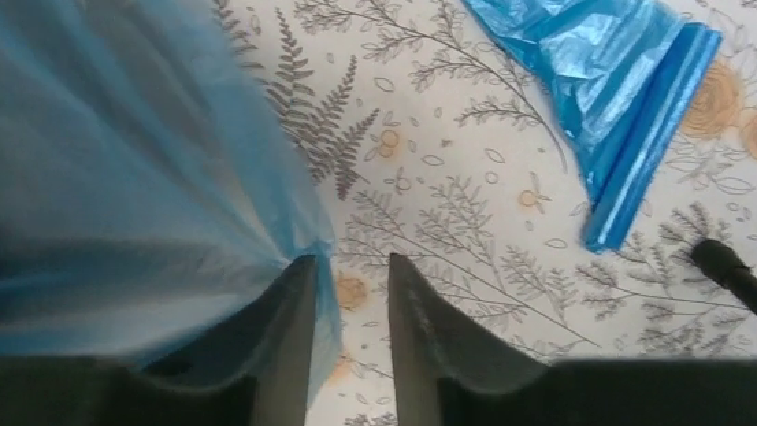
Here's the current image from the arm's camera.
the trash bag @ (622, 65) forward distance from tips along the gripper's pointing direction ... 131 millimeters
fingertip-to-trash bag @ (622, 65) lateral offset ... Right: 127 millimeters
